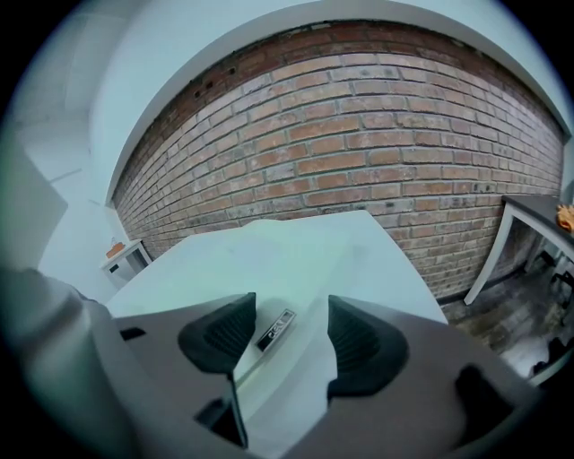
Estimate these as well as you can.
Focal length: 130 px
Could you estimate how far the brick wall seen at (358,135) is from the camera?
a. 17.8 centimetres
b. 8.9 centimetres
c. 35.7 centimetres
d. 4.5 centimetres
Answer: c. 35.7 centimetres
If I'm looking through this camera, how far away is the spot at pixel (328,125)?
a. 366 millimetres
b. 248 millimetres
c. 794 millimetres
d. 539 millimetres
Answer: a. 366 millimetres
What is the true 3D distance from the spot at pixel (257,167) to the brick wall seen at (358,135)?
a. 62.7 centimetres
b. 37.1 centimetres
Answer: b. 37.1 centimetres
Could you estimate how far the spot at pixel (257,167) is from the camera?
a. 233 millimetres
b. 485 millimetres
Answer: b. 485 millimetres
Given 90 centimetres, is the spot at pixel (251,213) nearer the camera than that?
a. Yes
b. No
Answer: a. Yes
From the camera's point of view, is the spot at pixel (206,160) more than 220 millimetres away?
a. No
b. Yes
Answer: b. Yes
